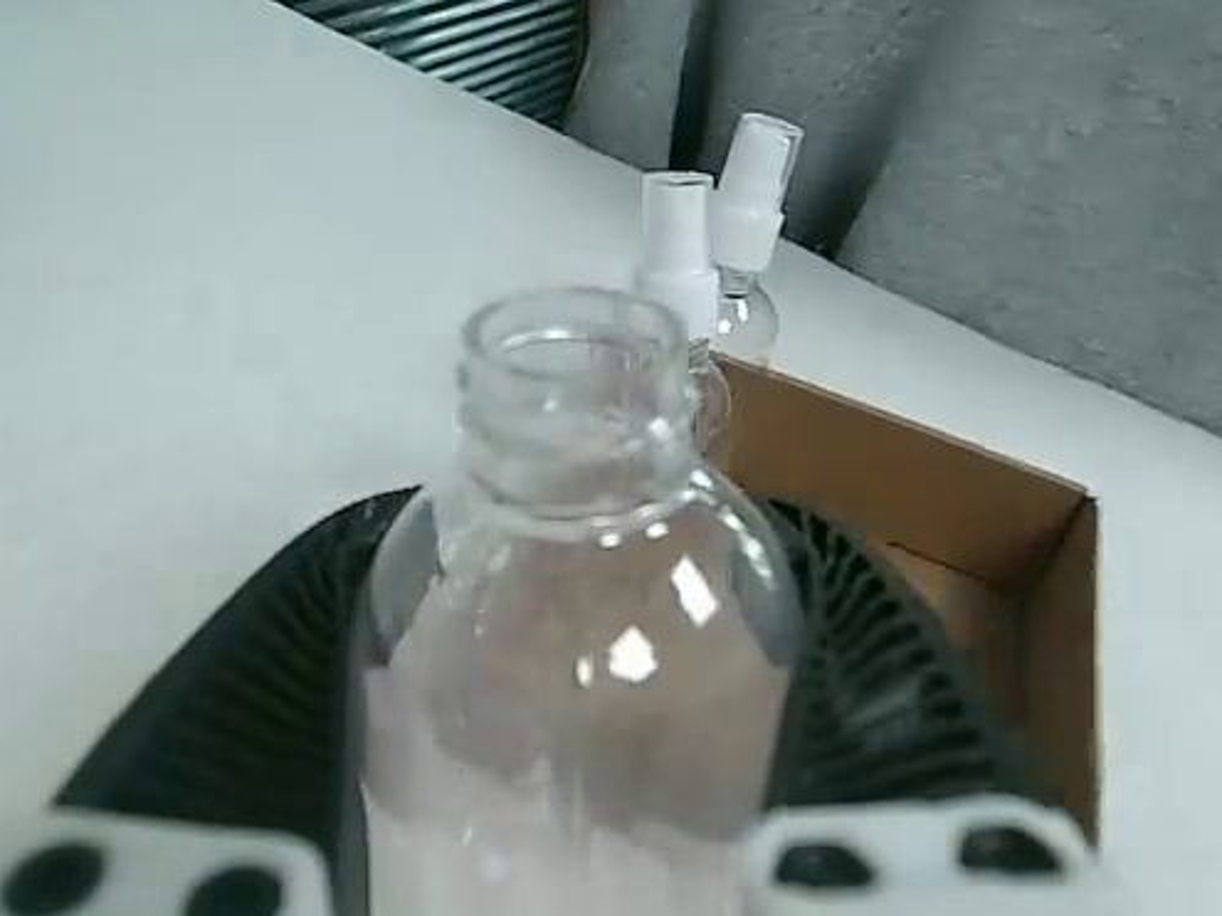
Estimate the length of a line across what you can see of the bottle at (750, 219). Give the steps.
Physical span ≈ 7.3 cm
Edges: (734, 356), (763, 116)
Span in pixels = √((763 − 734)² + (356 − 116)²) = 242 px
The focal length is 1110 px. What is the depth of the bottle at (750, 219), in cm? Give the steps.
Depth = focal length × physical span ÷ span in pixels = 1110 × 7.3 ÷ 242 = 33.5 cm
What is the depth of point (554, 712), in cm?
10.9
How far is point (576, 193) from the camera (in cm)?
56.1
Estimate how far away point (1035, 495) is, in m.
0.37
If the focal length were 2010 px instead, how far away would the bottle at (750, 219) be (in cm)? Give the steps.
Depth = focal length × physical span ÷ span in pixels = 2010 × 7.3 ÷ 242 = 60.6 cm
